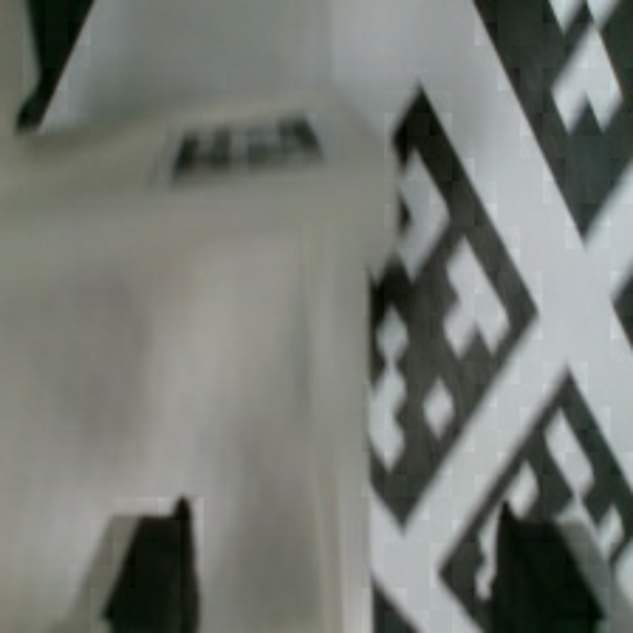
> Which one's further back, pixel x=4, y=493 or pixel x=518, y=501?
It's pixel x=518, y=501.
> What is the depth value of pixel x=484, y=346? Round it.
11 cm, roughly.
> In this picture, how far from the camera is pixel x=430, y=241? Round it.
The depth is 10 cm.
> How far is pixel x=9, y=57 from me, looking through this camera? Round it.
Its depth is about 8 cm.
> What distance is there between pixel x=518, y=501 and pixel x=430, y=241? Round it.
Somewhere around 5 cm.
> Depth reading at pixel x=442, y=49? Round it.
About 9 cm.
> How far does the camera sit from pixel x=244, y=476? Round it.
The camera is 10 cm from pixel x=244, y=476.
